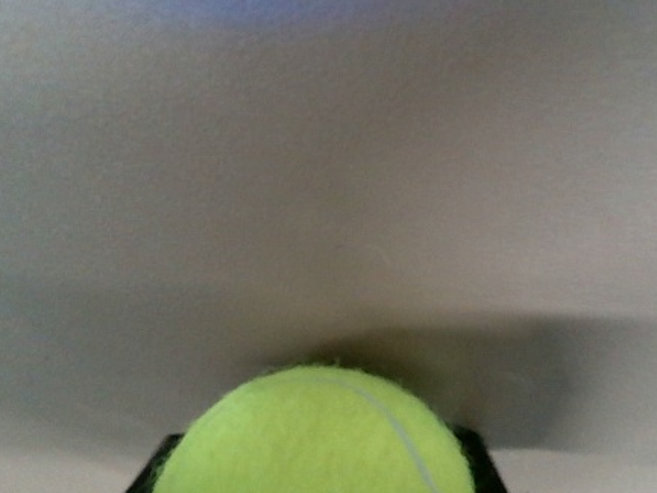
estimated depth of the spot at pixel (345,61): 8.8cm
sensor-to-spot at pixel (384,439) distance: 10.7cm
measured depth of the ball at (313,489): 10.1cm
